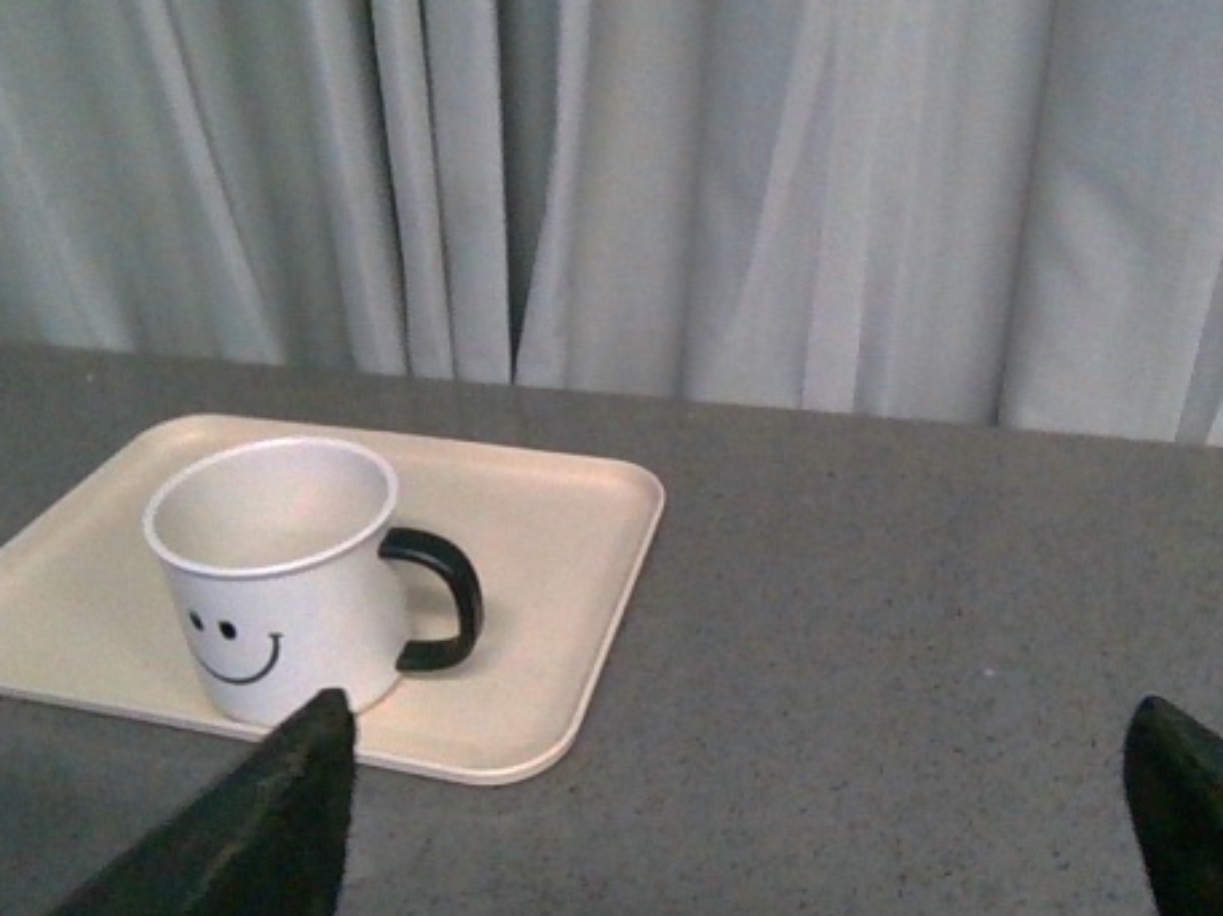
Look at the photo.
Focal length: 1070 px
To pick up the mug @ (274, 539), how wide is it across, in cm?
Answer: 9.2cm
